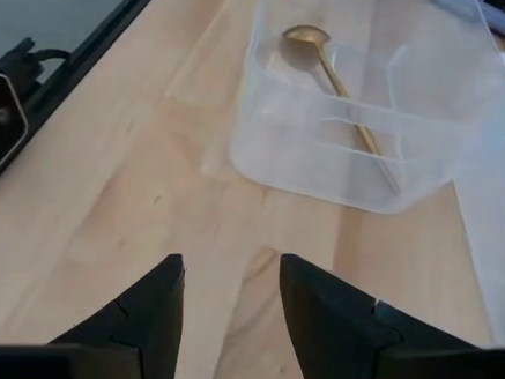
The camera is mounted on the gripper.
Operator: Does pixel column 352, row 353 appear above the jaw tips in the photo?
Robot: No.
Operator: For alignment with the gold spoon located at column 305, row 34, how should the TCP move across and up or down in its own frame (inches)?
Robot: It's 3.0in right and 3.1in up.
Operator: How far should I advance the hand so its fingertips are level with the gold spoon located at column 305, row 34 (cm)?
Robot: The gold spoon located at column 305, row 34 is 25.3cm ahead.
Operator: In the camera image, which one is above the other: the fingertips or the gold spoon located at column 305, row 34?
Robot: In the camera image, the gold spoon located at column 305, row 34 is above the fingertips.
